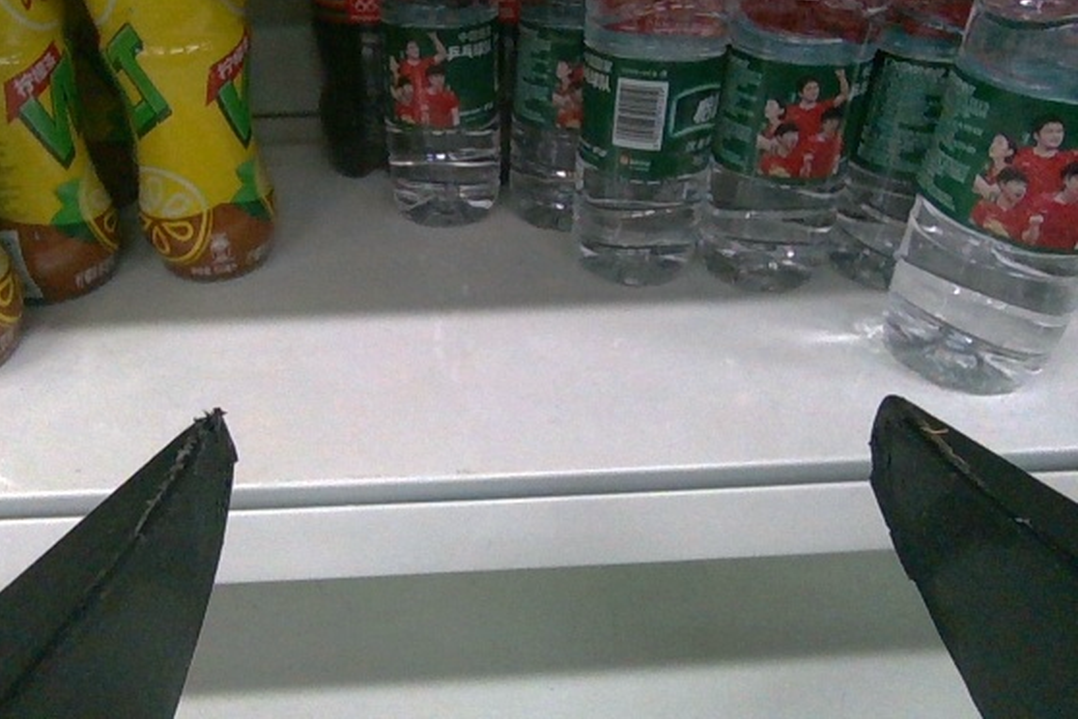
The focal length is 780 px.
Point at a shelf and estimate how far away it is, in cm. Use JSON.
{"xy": [424, 373], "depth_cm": 33.6}
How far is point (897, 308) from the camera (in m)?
0.33
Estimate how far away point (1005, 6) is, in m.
0.26
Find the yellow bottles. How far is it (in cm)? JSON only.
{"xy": [172, 82], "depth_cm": 33.7}
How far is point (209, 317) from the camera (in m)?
0.37
